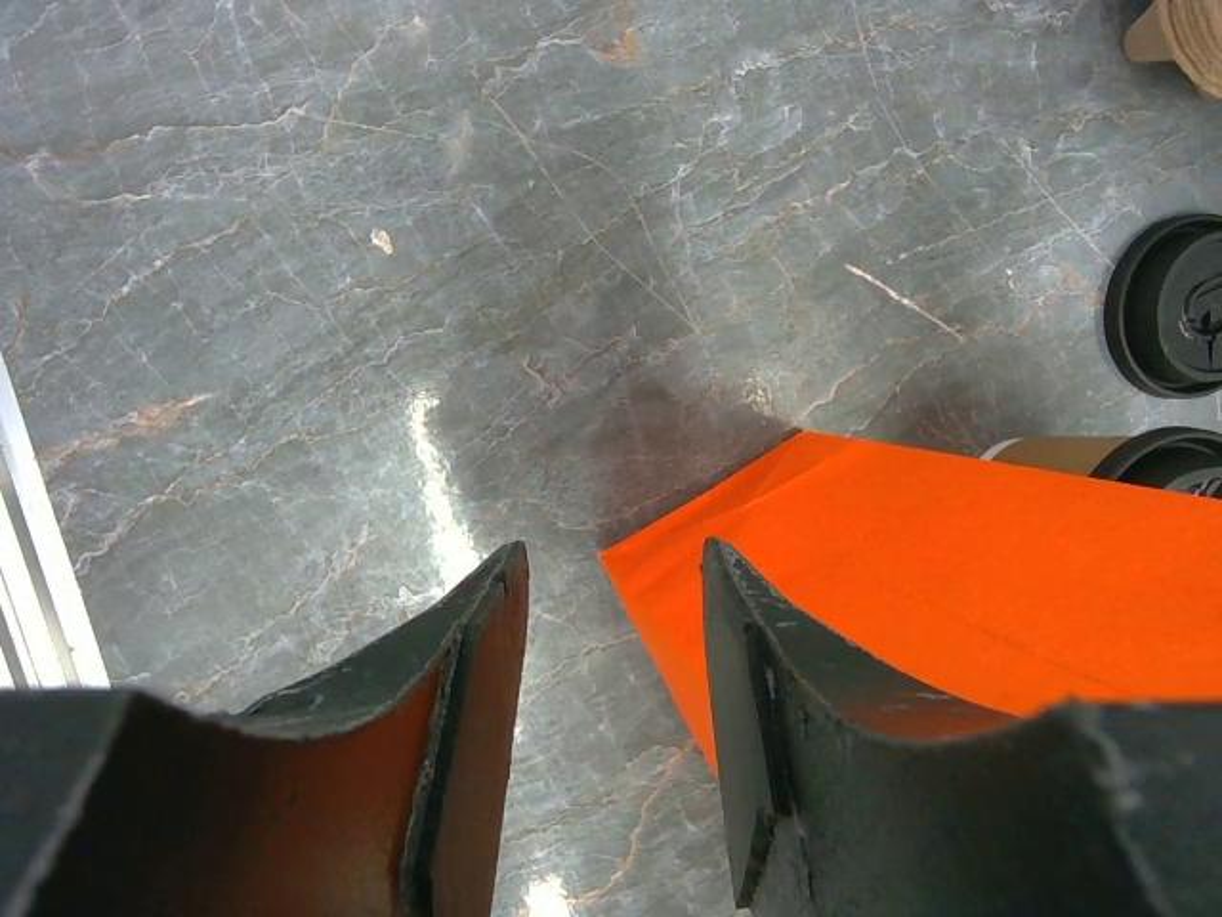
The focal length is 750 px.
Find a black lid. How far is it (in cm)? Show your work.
Pixel: (1165, 291)
Endpoints: (1162, 222), (1162, 396)
Apparent span = 396 − 222 = 174 px
Physical span ≈ 8.3 cm
Depth = focal length × physical span ÷ apparent span = 750 × 8.3 ÷ 174 = 35.8 cm
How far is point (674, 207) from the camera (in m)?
0.320
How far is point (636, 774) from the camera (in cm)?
35.6
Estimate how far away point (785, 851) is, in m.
0.077
